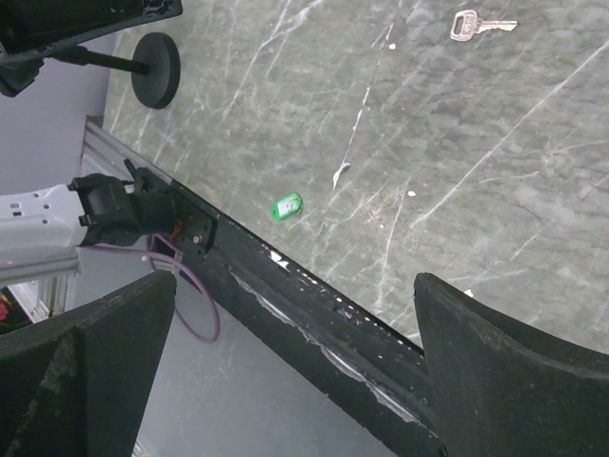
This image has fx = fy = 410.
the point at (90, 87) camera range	750 mm
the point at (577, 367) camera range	64 mm
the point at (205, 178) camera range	583 mm
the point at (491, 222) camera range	355 mm
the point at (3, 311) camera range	1243 mm
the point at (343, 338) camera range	461 mm
